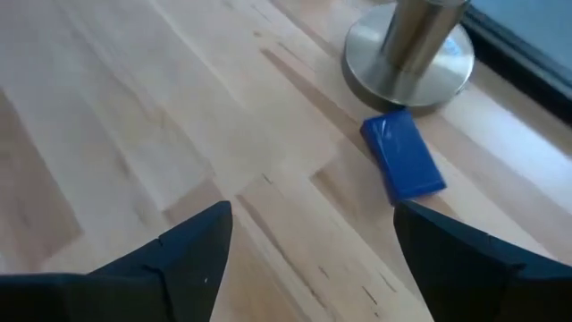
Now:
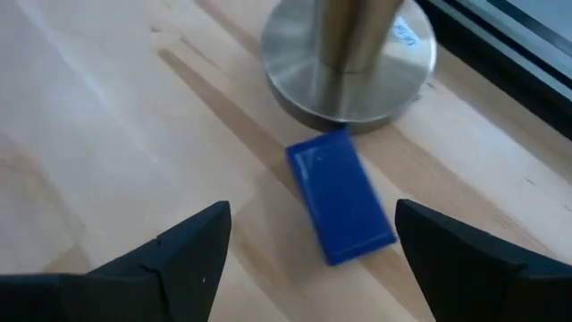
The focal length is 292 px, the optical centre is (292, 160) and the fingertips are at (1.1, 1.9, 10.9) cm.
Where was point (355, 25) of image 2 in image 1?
[422, 34]
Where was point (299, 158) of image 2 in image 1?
[375, 127]
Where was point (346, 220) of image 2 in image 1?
[410, 169]
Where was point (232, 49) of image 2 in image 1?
[316, 52]
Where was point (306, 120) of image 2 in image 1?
[373, 104]
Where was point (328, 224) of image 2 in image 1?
[397, 171]
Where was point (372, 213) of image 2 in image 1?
[428, 167]
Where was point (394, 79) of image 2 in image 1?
[441, 77]
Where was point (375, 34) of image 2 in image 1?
[434, 42]
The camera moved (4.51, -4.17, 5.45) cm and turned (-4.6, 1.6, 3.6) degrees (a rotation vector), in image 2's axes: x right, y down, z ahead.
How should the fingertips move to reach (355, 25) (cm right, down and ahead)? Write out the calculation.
Same point in image 1: (422, 34)
Lens distortion: small
With the camera's turn undone = (422, 34) rotated by (4.6, -1.6, -3.6) degrees = (408, -1)
Parallax in x = 408 − 355 = 53 px
Pixels from centre = 408 − 292 = 116 px
Depth = (focal length × move right − pixels from centre × move ahead) / parallax = (292 × 4.51 − 116 × 5.45) / 53 = (1316.92 − 632.2) / 53 = 684.72 / 53 = 12.9 cm
Right of the camera = (x − centre x) × depth / focal length = (355 − 292) × 12.9 / 292 = 2.8 cm
Down from the camera = (y − centre y) × depth / focal length = (25 − 160) × 12.9 / 292 = -6.0 cm
From the fingertips = (right, down, depth) − fingertips = (2.8, -6.0, 12.9) − (1.1, 1.9, 10.9) = (1.7, -7.9, 2.0) cm
Is that point where the fingertips would close? no
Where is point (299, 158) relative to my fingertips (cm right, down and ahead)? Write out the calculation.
Same point in image 1: (375, 127)
Lens distortion: small
With the camera's turn undone = (375, 127) rotated by (4.6, -1.6, -3.6) degrees = (364, 98)
Parallax in x = 364 − 299 = 65 px
Pixels from centre = 364 − 292 = 72 px
Depth = (focal length × move right − pixels from centre × move ahead) / parallax = (292 × 4.51 − 72 × 5.45) / 65 = (1316.92 − 392.4) / 65 = 924.52 / 65 = 14.2 cm
Right of the camera = (x − centre x) × depth / focal length = (299 − 292) × 14.2 / 292 = 0.3 cm
Down from the camera = (y − centre y) × depth / focal length = (158 − 160) × 14.2 / 292 = -0.1 cm
From the fingertips = (right, down, depth) − fingertips = (0.3, -0.1, 14.2) − (1.1, 1.9, 10.9) = (-0.8, -2.0, 3.3) cm
Is that point where the fingertips would close? no
